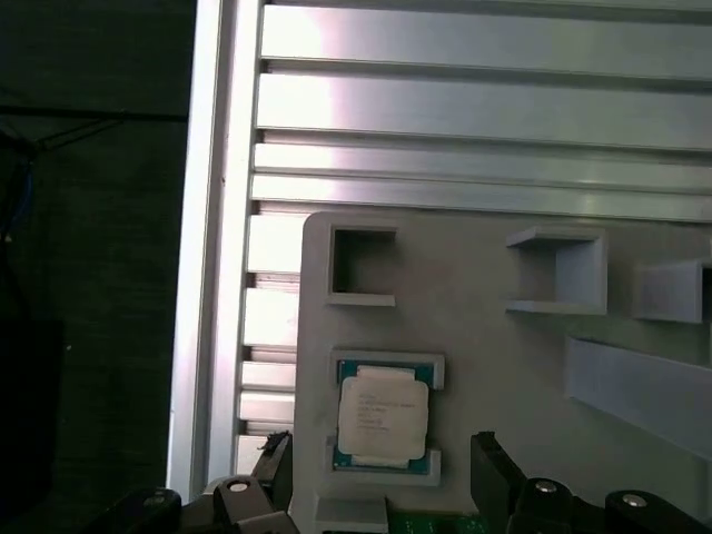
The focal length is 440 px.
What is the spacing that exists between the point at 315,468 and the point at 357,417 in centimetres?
4.1

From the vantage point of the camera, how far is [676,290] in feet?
0.667

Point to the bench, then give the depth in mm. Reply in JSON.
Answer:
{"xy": [445, 111], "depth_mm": 243}

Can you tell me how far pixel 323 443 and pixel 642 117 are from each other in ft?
0.815

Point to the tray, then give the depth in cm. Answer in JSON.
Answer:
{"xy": [490, 368], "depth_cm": 23.1}

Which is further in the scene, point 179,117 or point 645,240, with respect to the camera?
point 179,117

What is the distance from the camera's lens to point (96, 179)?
3.561ft

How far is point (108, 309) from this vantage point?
1.065 meters

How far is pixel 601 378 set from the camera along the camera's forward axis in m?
0.202

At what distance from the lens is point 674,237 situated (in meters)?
0.234

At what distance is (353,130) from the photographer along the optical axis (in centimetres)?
24.3

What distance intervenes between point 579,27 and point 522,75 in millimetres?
42

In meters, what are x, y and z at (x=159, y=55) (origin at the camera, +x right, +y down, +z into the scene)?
(-0.490, -0.547, 1.104)

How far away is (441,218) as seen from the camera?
0.236 m

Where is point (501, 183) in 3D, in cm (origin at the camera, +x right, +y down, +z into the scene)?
(8.1, -4.9, 24.3)

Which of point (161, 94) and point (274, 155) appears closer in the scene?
point (274, 155)

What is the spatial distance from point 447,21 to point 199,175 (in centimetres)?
16.3

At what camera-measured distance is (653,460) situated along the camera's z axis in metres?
0.229

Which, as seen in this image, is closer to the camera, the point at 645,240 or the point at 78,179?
the point at 645,240
